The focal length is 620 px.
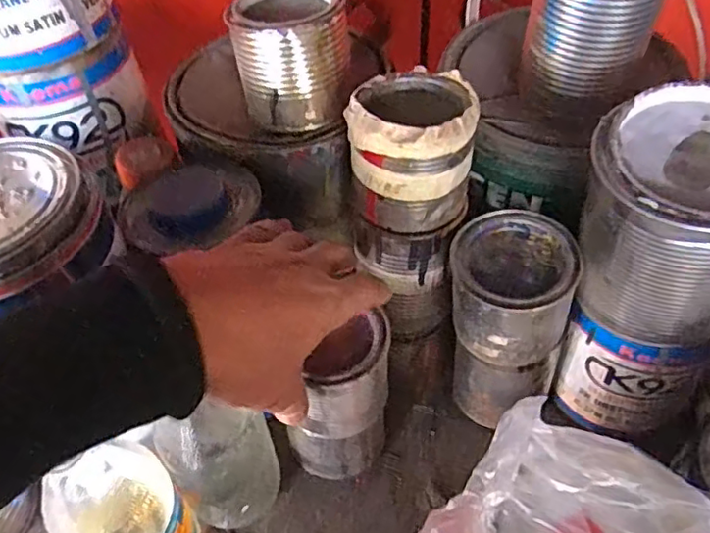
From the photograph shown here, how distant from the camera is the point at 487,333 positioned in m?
0.377

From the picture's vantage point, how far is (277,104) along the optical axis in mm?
391

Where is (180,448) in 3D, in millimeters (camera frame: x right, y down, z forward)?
(-100, 105, 355)

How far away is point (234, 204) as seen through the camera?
0.365 meters

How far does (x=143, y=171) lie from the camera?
0.391 meters

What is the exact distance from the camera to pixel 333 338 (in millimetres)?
379

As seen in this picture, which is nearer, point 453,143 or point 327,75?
point 453,143

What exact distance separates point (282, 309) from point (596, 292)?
19.5cm

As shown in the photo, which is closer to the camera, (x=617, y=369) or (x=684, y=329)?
(x=684, y=329)

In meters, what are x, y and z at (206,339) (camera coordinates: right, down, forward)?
(-0.057, 0.028, 0.238)

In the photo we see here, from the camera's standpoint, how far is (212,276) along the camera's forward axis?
25.7 centimetres

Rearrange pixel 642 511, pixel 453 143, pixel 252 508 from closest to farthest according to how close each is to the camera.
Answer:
pixel 642 511 < pixel 453 143 < pixel 252 508

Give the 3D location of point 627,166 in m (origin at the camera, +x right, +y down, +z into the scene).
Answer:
(0.138, -0.051, 0.312)

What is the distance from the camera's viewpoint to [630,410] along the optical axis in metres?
0.429

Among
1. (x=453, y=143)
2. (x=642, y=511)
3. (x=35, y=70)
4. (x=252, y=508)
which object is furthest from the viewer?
(x=252, y=508)

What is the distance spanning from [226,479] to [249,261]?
0.163 meters

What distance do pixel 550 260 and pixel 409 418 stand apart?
0.592 ft

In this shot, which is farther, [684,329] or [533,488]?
[684,329]

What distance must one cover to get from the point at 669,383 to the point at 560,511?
0.487 feet

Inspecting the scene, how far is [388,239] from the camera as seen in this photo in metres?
0.383

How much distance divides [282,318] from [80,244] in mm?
106

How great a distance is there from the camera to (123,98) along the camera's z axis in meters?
0.421

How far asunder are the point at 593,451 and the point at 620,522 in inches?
1.31
